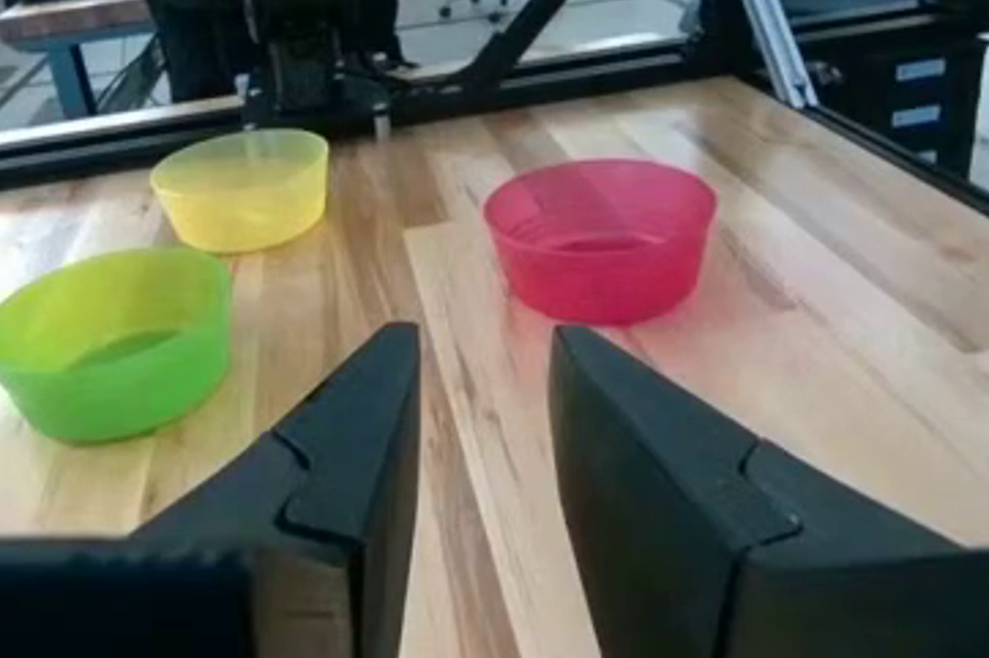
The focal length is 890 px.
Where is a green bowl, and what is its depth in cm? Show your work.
Location: (118, 372)
Endpoints: (2, 383), (227, 308)
Apparent span = sqrt((227 - 2)^2 + (383 - 308)^2) = 237 px
Real span: about 10.2 cm
Distance from the camera = focal length * real span / apparent span = 890 * 10.2 / 237 = 38.3 cm
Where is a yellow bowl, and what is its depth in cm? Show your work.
Location: (258, 206)
Endpoints: (162, 202), (327, 181)
Apparent span = sqrt((327 - 162)^2 + (202 - 181)^2) = 166 px
Real span: about 10.6 cm
Distance from the camera = focal length * real span / apparent span = 890 * 10.6 / 166 = 56.8 cm
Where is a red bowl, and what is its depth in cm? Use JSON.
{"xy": [596, 222], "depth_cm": 51.8}
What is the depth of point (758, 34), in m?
0.72
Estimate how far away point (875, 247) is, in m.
0.47
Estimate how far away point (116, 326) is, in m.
0.47
